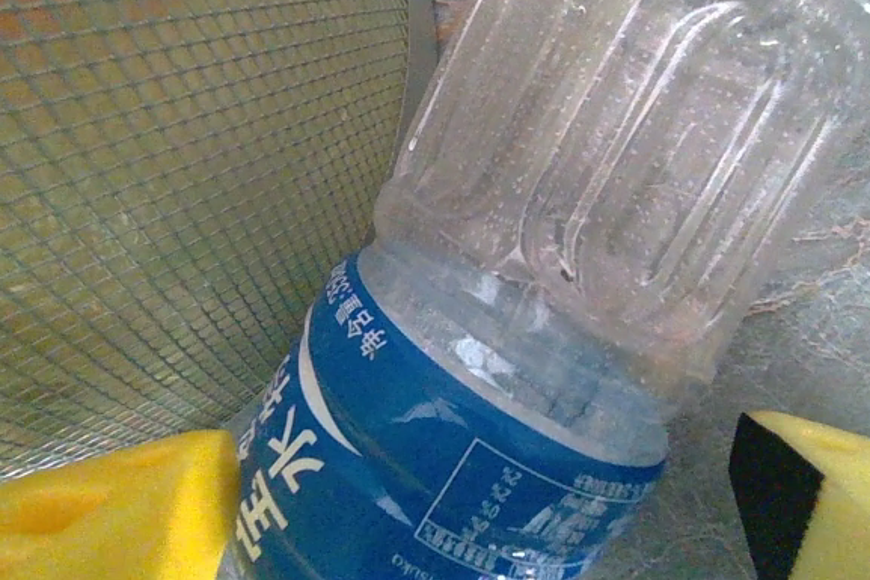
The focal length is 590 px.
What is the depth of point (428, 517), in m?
0.081
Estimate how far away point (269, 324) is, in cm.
12.4
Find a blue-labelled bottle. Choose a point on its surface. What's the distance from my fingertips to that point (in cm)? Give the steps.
Where the fingertips would meet: pixel (482, 445), depth: about 9.4 cm
Blue-labelled bottle: pixel (685, 32), depth: about 13.0 cm
Forward = object depth - fingertip depth = 13.0 - 9.4 = 3.6 cm
Right of the fingertips: about 4.5 cm
Down from the fingertips: about -7.7 cm
Total distance = sqrt(forward^2 + right^2 + down^2) = sqrt(3.6^2 + 4.5^2 + (-7.7)^2) = 9.6 cm
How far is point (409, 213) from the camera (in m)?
0.143
